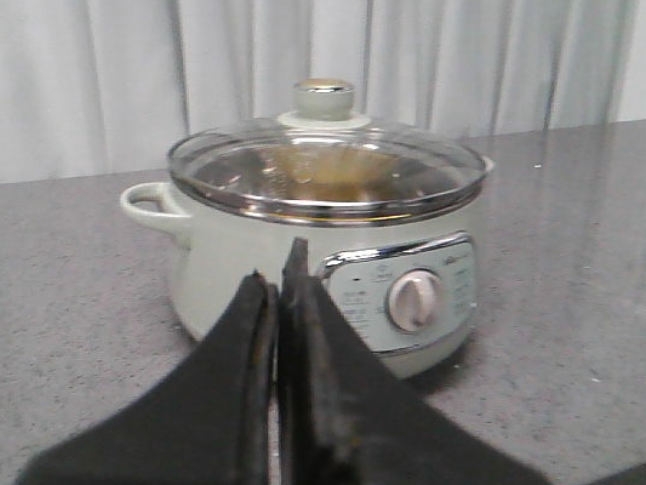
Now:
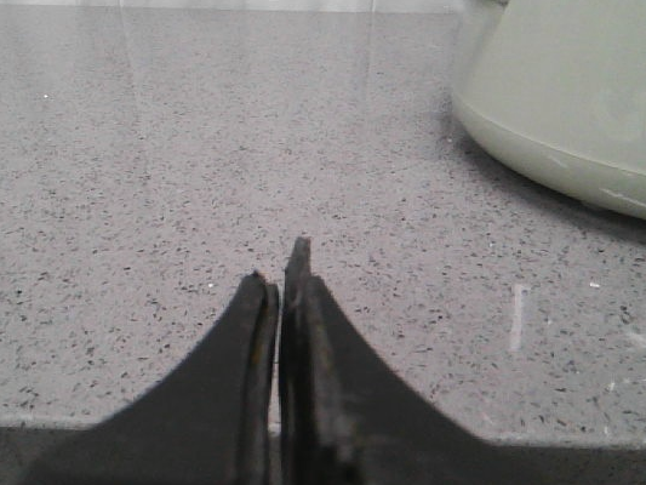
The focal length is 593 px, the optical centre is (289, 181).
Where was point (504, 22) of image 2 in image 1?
[191, 261]
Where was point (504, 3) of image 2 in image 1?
[188, 249]
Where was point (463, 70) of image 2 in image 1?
[174, 285]
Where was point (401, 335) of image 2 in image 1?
out of view
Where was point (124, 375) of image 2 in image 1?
out of view
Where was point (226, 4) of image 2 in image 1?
out of view
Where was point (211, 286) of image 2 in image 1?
out of view
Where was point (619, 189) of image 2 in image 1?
hidden
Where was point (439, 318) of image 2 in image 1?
out of view
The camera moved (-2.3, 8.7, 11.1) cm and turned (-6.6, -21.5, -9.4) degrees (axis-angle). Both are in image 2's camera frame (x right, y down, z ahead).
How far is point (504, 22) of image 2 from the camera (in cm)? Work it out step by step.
In image 1: (191, 261)
Lens distortion: small
Corrected for the turn = (191, 261) rotated by (6.6, 21.5, 9.4) degrees = (409, 193)
Shift in y = 193 - 22 = 171 px
Pixels from centre = 193 - 181 = 12 px
Depth = (focal length · move down - pixels from centre · move ahead) / shift = (593 · 8.7 - 12 · 11.1) / 171 = (5159.1 - 133.2) / 171 = 5025.9 / 171 = 29.4 cm
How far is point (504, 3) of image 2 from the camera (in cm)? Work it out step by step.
In image 1: (188, 249)
Lens distortion: small
Corrected for the turn = (188, 249) rotated by (6.6, 21.5, 9.4) degrees = (408, 181)
Shift in y = 181 - 3 = 178 px
Pixels from centre = 181 - 181 = 0 px
Depth = (focal length · move down - pixels from centre · move ahead) / shift = (593 · 8.7 - 0 · 11.1) / 178 = (5159.1 - 0) / 178 = 5159.1 / 178 = 29.0 cm
